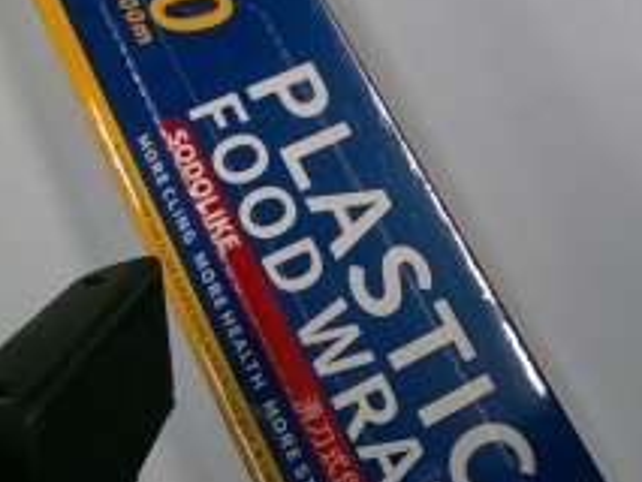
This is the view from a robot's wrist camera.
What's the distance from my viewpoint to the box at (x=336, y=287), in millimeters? ~115 millimetres
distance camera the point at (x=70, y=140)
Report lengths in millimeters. ~188 millimetres
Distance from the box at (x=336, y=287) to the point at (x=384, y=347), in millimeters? ~13 millimetres
